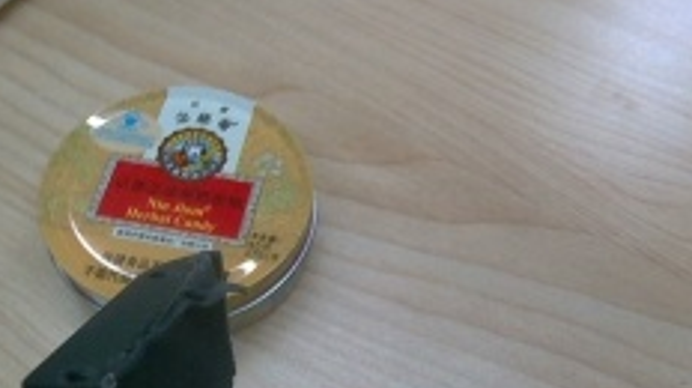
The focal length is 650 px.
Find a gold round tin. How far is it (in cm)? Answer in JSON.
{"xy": [177, 177], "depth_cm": 17.2}
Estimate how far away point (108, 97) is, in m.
0.208
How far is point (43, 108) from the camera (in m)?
0.202
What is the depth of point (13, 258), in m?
0.178
